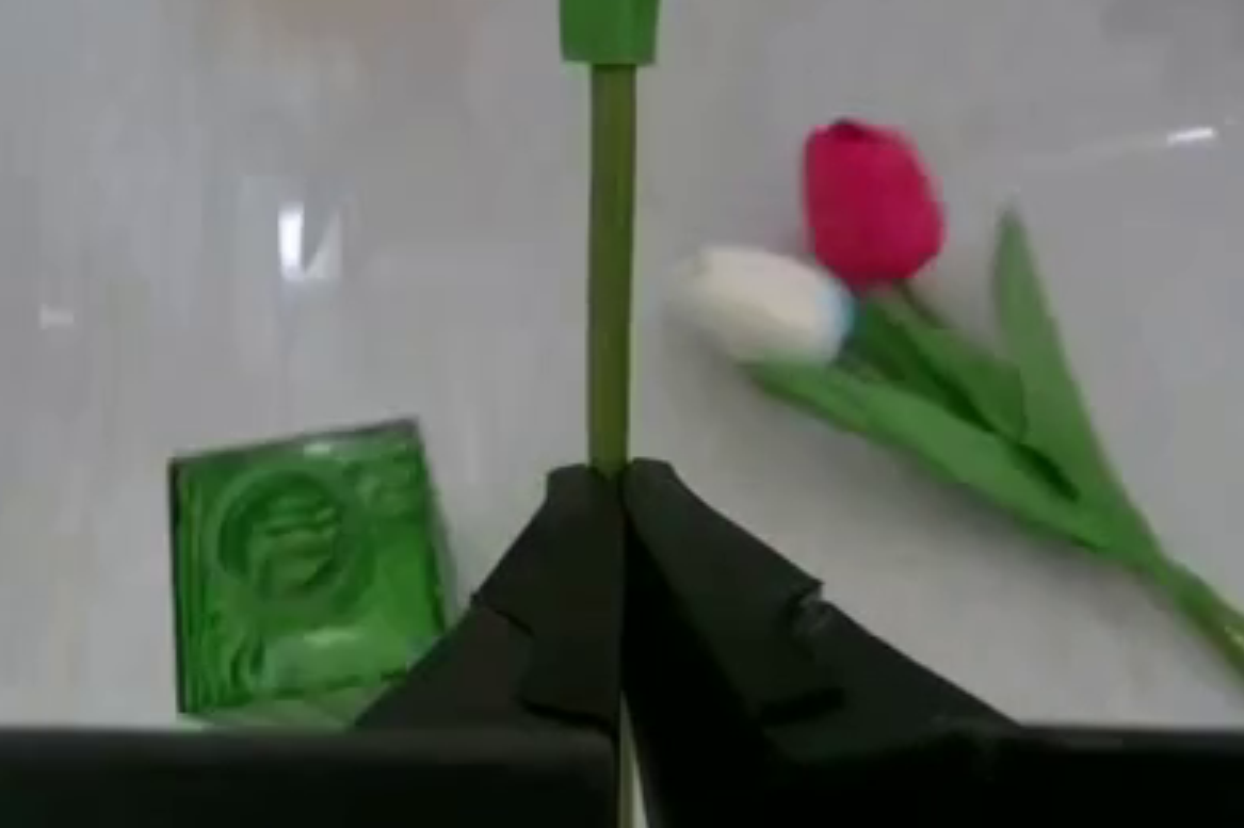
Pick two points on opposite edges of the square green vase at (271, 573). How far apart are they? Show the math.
Real size ≈ 5.2 cm
Edges: (174, 577), (449, 567)
Size in pixels = √((449 − 174)² + (577 − 567)²) = 275 px
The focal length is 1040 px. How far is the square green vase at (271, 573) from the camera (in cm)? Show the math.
Distance = focal length × real size ÷ size in pixels = 1040 × 5.2 ÷ 275 = 19.7 cm
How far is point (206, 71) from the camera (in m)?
0.34
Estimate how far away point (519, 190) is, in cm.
32.1
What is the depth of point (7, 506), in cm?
28.0
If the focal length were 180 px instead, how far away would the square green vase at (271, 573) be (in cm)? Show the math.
Distance = focal length × real size ÷ size in pixels = 180 × 5.2 ÷ 275 = 3.4 cm
